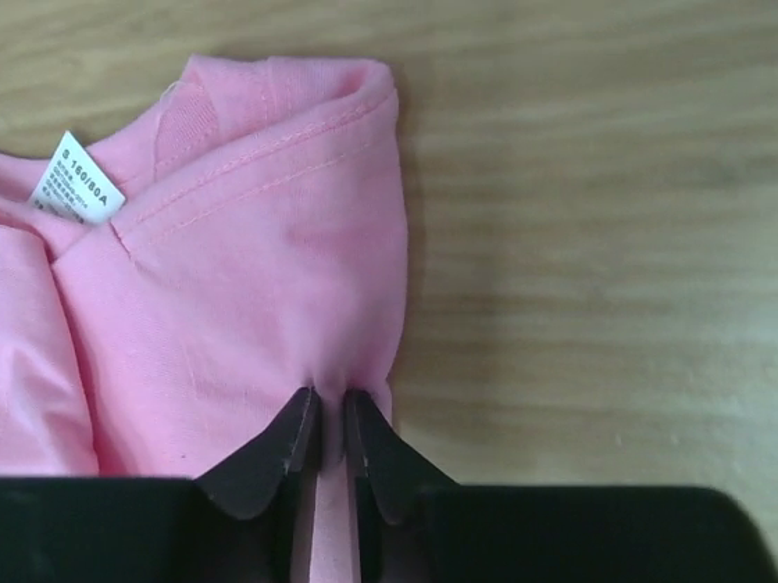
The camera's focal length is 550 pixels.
TCP-closest the pink cloth located at (132, 346) or the small white tag located at (77, 190) ... the pink cloth
